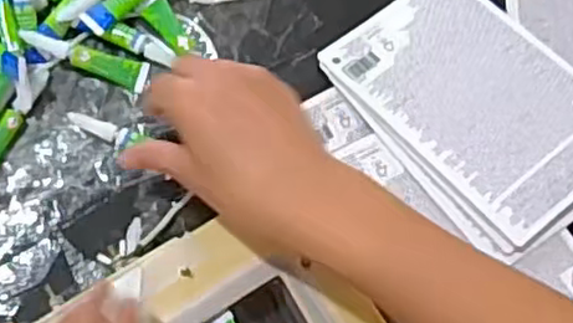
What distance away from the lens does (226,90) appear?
39.6 centimetres

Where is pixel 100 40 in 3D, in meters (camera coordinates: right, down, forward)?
(-0.120, -0.078, 0.509)

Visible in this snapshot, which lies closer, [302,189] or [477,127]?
[302,189]

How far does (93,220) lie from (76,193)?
20mm

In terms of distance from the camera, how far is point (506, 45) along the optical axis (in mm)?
523

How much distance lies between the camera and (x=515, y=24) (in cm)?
53.3

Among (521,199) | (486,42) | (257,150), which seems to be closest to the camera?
(257,150)

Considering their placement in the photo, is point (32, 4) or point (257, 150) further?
point (32, 4)

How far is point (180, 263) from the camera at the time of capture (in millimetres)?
445

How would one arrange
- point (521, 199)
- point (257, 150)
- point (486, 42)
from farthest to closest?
point (486, 42)
point (521, 199)
point (257, 150)

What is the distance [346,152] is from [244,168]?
125mm

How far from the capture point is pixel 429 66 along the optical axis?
0.513 meters

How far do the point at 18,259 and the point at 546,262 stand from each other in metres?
0.308

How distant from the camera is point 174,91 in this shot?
16.05 inches

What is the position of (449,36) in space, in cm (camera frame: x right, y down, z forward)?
(10.4, -8.0, 52.5)

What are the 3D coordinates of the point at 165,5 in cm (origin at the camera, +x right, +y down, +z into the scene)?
(-7.8, -10.1, 51.4)

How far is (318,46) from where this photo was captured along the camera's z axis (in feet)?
1.722

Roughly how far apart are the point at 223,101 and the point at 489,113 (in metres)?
0.186

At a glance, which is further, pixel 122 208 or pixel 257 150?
pixel 122 208

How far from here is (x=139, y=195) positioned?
488 mm

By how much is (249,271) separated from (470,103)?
173 millimetres

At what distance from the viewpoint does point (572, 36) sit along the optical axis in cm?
54.3

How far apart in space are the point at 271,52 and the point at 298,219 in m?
0.166
